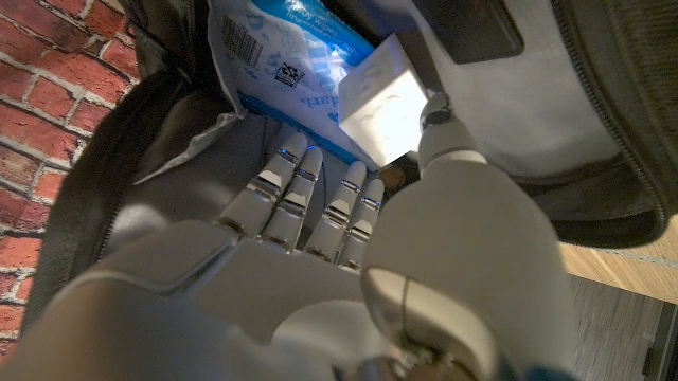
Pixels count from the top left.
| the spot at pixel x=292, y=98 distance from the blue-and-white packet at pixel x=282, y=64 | 1.6 inches |
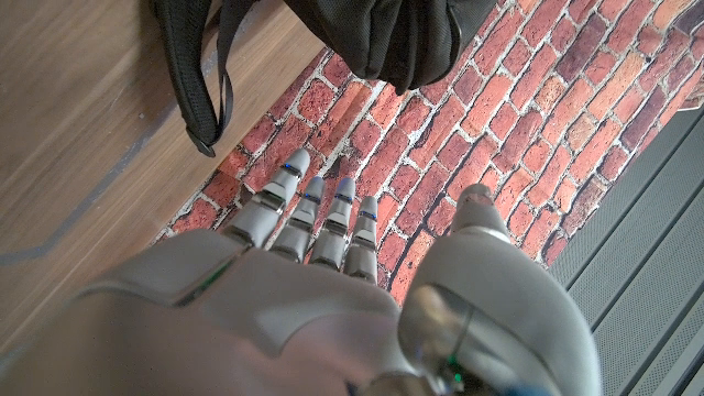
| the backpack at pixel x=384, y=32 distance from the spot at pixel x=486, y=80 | 23.1 inches |
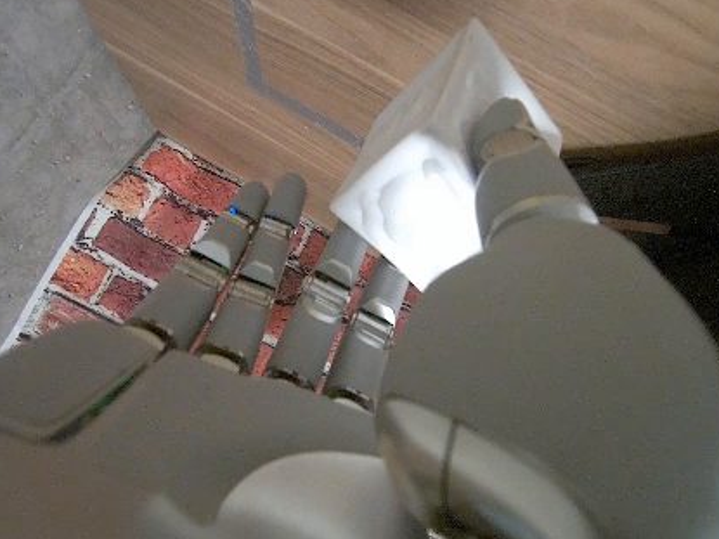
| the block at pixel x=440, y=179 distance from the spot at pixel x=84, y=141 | 22.2 inches |
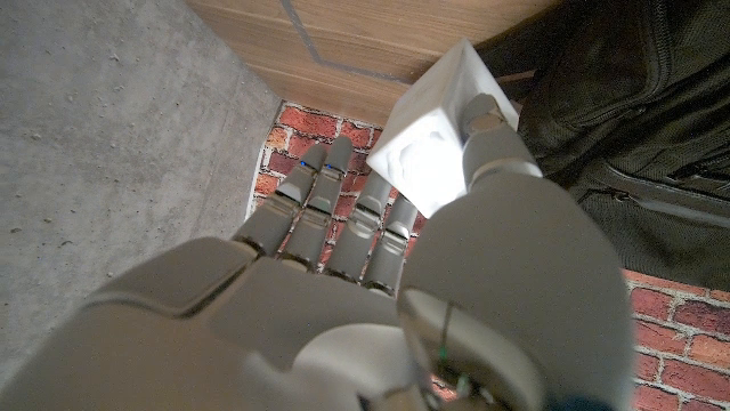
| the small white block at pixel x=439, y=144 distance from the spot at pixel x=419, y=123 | 0.5 inches |
